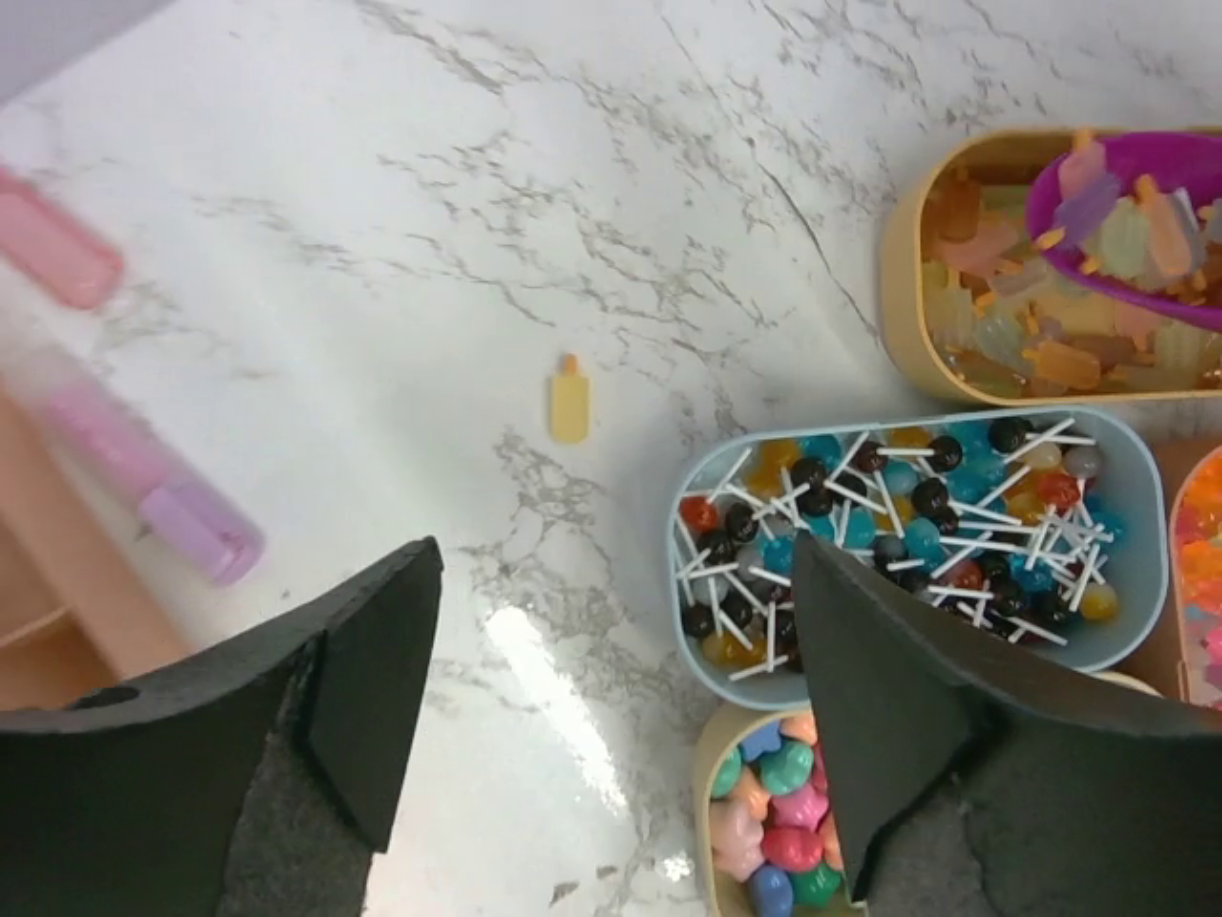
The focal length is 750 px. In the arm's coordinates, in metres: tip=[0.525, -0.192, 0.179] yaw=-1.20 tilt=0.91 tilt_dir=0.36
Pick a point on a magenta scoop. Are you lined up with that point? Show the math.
Magenta scoop: at (1180, 161)
Spot straight below the gripper: (610, 516)
Gap right in the image ≈ 0.182 m
Gap up in the image ≈ 0.116 m
Image right, in the arm's axes = (cos(yaw), sin(yaw)) = (cos(-1.20), sin(-1.20)) = (0.362, -0.932)
Image up, in the arm's axes = (-sin(yaw), cos(yaw)) = (0.932, 0.362)
Move = gap right × image right + gap up × image up = 0.182 × (0.362, -0.932) + 0.116 × (0.932, 0.362) = (0.174, -0.128) m
Goal = tip + move = (0.525, -0.192) + (0.174, -0.128) = (0.699, -0.320) m
Distance to move = √(0.174² + (-0.128)²) = 0.216 m
Lined up (within 0.02 m)? 0.216 ≥ 0.02, so no
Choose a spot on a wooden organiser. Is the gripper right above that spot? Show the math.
Wooden organiser: at (83, 625)
Spot straight below the gripper: (610, 516)
Gap right in the image ≈ -0.186 m
Gap up in the image ≈ -0.036 m
Image right, in the arm's axes = (cos(yaw), sin(yaw)) = (cos(-1.20), sin(-1.20)) = (0.362, -0.932)
Image up, in the arm's axes = (-sin(yaw), cos(yaw)) = (0.932, 0.362)
Move = gap right × image right + gap up × image up = -0.186 × (0.362, -0.932) + (-0.036) × (0.932, 0.362) = (-0.101, 0.160) m
Goal = tip + move = (0.525, -0.192) + (-0.101, 0.160) = (0.424, -0.032) m
Distance to move = √((-0.101)² + 0.160²) = 0.189 m
Lined up (within 0.02 m)? 0.189 ≥ 0.02, so no
